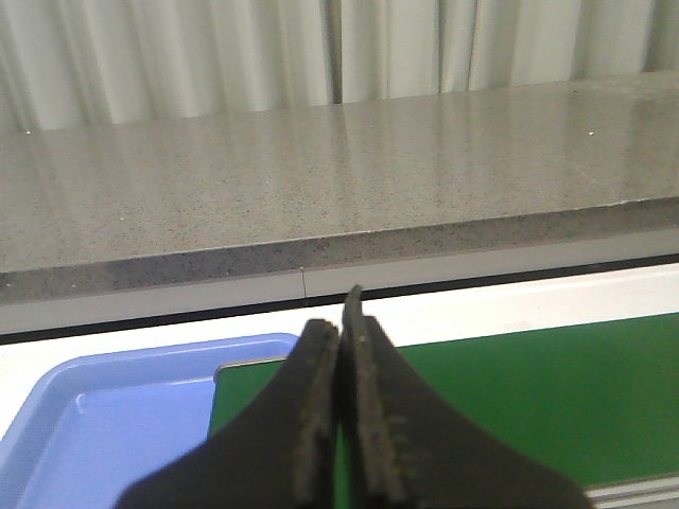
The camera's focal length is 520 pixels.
<question>What's the camera's distance to point [161, 262]? No need to be exact. Tell me briefly.</question>
<answer>Roughly 23 inches from the viewpoint.</answer>
<question>What's the front-to-back distance from point [133, 358] to point [211, 238], relative to the camera? No need to be exact. Tell me briefly.</question>
<answer>Approximately 3 inches.</answer>
<question>depth from camera for point [354, 416]
No need to be exact. Tell me briefly.</question>
<answer>I'd say 4 inches.</answer>
<question>Checking: how far is point [354, 416] from point [161, 262]? No need to be exact. Tell me briefly.</question>
<answer>I'd say 21 inches.</answer>
<question>Depth of point [435, 395] from the viewer? No need to be exact. Tell me briefly.</question>
<answer>Somewhere near 3 inches.</answer>
<question>Give me the depth of point [575, 27]. No need to be exact. Tell me briefly.</question>
<answer>It's about 45 inches away.</answer>
